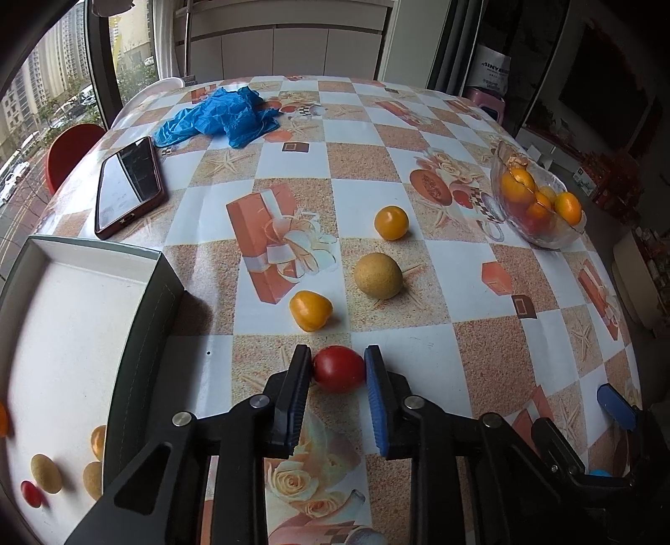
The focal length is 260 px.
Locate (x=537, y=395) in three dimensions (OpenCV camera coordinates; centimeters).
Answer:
(13.6, 7.5, 12.6)

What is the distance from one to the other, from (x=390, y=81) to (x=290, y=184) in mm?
1379

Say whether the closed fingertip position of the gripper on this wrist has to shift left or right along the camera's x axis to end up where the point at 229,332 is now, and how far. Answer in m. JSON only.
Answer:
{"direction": "left", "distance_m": 0.058}

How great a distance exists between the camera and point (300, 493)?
0.093m

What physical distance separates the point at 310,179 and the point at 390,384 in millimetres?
172

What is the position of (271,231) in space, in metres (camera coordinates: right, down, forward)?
(-0.044, -0.037, 0.167)

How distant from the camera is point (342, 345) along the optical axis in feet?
0.441

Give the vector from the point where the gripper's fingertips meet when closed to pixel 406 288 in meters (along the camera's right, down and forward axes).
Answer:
(0.043, -0.034, 0.026)

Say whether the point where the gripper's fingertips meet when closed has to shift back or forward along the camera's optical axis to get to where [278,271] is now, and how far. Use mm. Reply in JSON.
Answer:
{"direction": "forward", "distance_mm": 22}

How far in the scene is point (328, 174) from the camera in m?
0.206

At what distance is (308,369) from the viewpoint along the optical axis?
10.9 centimetres

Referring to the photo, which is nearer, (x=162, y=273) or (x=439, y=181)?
(x=162, y=273)

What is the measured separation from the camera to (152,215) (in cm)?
16.7

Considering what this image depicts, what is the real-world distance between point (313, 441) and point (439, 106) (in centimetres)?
52.5

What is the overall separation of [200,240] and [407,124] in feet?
0.977

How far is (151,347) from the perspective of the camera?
0.342 ft

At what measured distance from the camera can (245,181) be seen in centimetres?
19.1

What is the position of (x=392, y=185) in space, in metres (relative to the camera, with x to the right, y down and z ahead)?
(0.048, -0.088, 0.209)

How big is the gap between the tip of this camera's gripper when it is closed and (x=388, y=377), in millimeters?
42

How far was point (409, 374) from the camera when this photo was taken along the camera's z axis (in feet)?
0.425

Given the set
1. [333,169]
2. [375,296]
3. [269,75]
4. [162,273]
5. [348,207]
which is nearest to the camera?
[162,273]

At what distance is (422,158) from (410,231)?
121 millimetres

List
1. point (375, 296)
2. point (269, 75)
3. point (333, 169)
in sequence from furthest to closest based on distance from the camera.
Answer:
point (269, 75)
point (333, 169)
point (375, 296)

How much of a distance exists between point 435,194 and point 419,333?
136 millimetres

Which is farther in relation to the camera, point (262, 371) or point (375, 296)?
point (375, 296)

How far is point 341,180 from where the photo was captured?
20.3 cm
